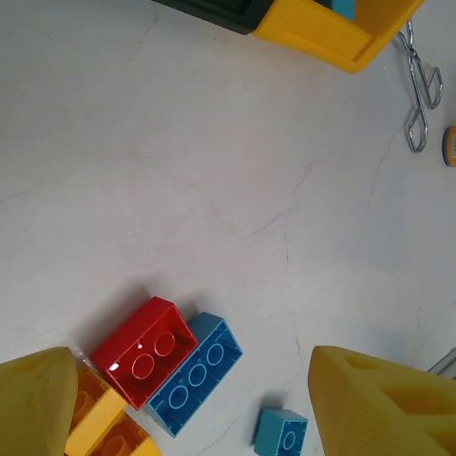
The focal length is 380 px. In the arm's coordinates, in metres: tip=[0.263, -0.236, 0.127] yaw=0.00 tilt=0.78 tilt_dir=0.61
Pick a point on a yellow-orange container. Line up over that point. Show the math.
Yellow-orange container: at (304, 26)
Where the gripper would land: (47, 296)
Gap right in the picture ≈ 0.143 m
Gap up in the picture ≈ 0.152 m
Picture right, in the arm's axes = (cos(yaw), sin(yaw)) = (cos(0.00), sin(0.00)) = (1.000, 0.000)
Picture up, in the arm's axes = (-sin(yaw), cos(yaw)) = (0.000, 1.000)
Move = gap right × picture right + gap up × picture up = 0.143 × (1.000, 0.000) + 0.152 × (0.000, 1.000) = (0.143, 0.152) m
Target = tip + move = (0.263, -0.236) + (0.143, 0.152) = (0.406, -0.084) m
Distance to move = √(0.143² + 0.152²) = 0.209 m
Lined up before moving (within 0.02 m)? 0.209 ≥ 0.02, so no
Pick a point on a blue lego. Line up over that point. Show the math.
Blue lego: at (281, 432)
Where the gripper would land: (47, 296)
Gap right in the picture ≈ 0.154 m
Gap up in the picture ≈ -0.118 m
Picture right, in the arm's axes = (cos(yaw), sin(yaw)) = (cos(0.00), sin(0.00)) = (1.000, 0.000)
Picture up, in the arm's axes = (-sin(yaw), cos(yaw)) = (0.000, 1.000)
Move = gap right × picture right + gap up × picture up = 0.154 × (1.000, 0.000) + (-0.118) × (0.000, 1.000) = (0.154, -0.118) m
Target = tip + move = (0.263, -0.236) + (0.154, -0.118) = (0.417, -0.354) m
Distance to move = √(0.154² + (-0.118)²) = 0.194 m
Lined up before moving (within 0.02 m)? 0.194 ≥ 0.02, so no
